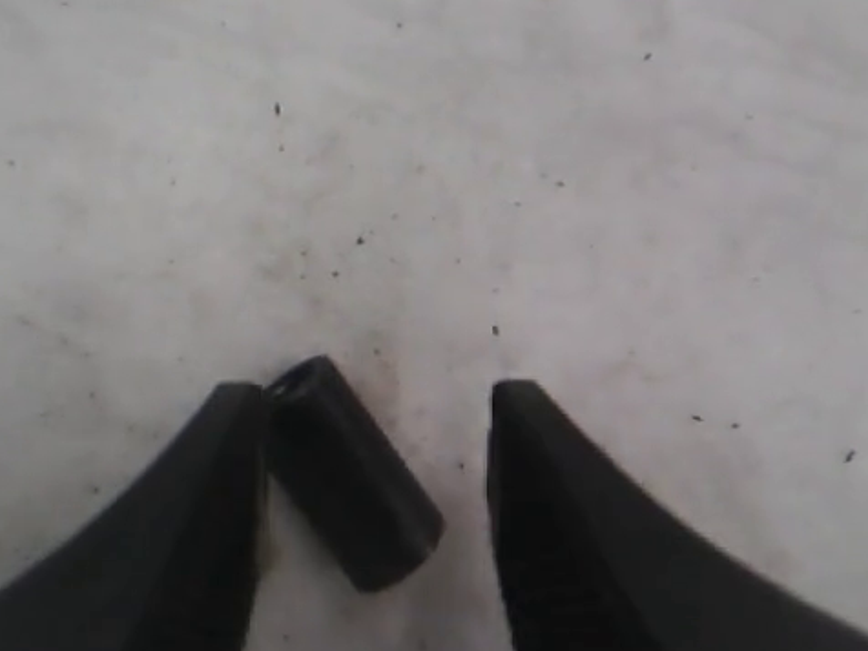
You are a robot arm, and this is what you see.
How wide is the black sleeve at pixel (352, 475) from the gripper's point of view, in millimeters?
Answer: 17mm
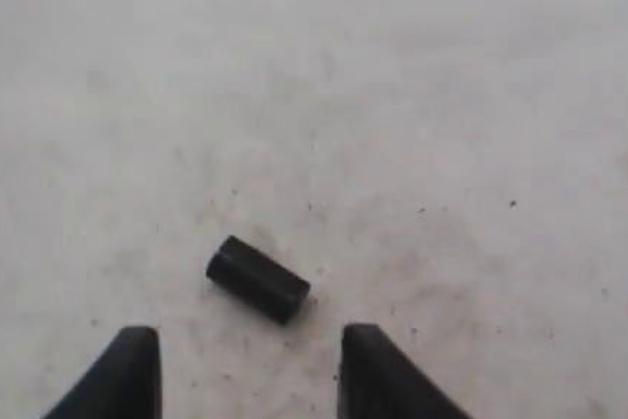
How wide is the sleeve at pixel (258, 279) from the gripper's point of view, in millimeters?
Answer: 19mm
